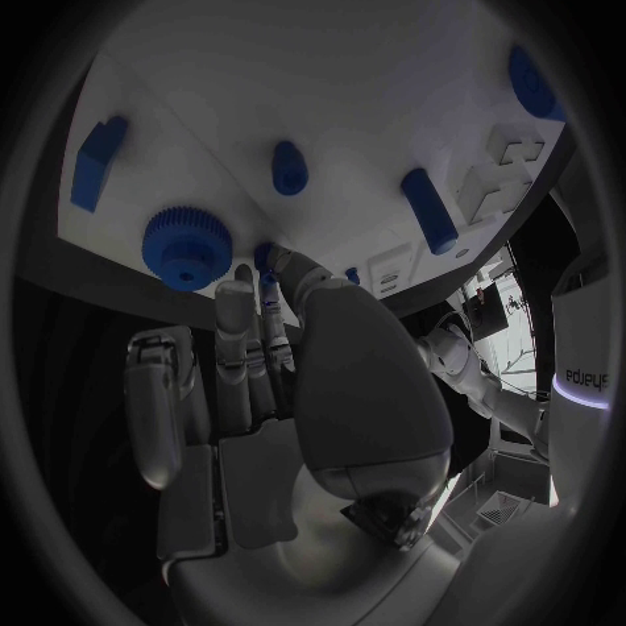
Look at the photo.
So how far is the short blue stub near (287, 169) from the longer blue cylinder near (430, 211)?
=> 6.9 cm.
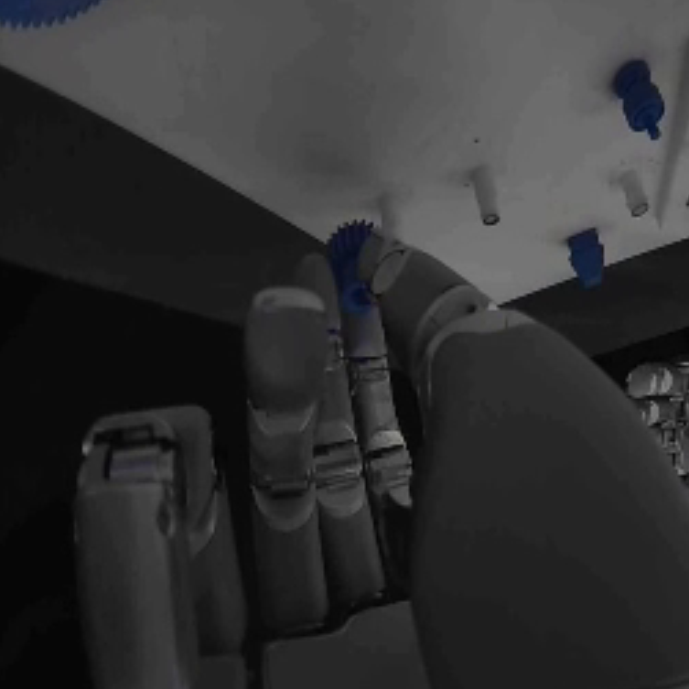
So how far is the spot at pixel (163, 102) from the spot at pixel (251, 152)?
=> 3.2 cm.
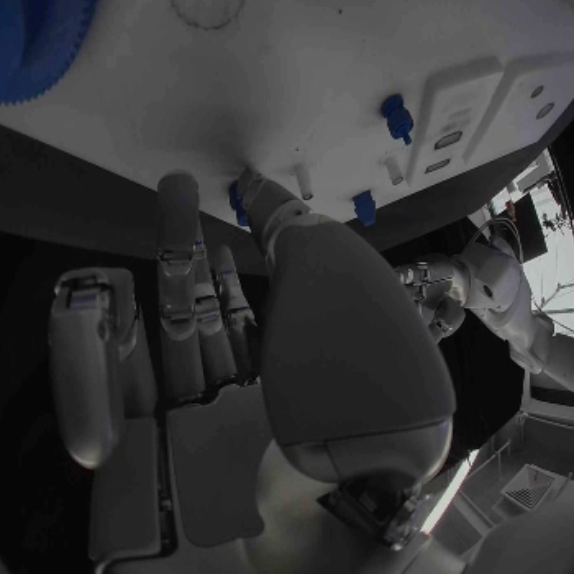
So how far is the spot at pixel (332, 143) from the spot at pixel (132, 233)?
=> 15.5 cm.
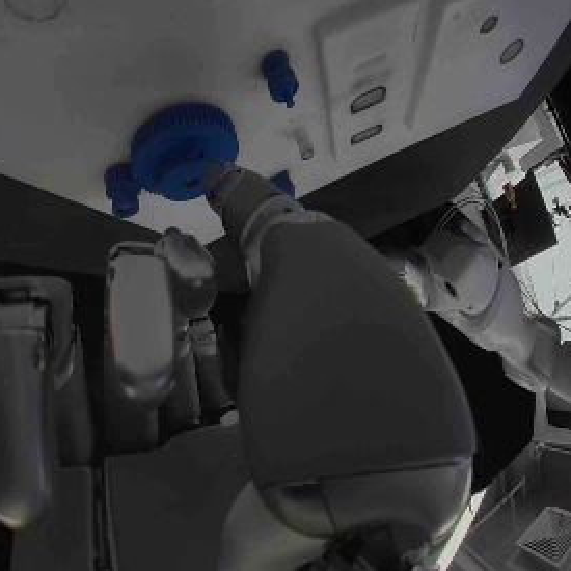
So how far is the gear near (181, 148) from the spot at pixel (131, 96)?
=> 3.2 cm.
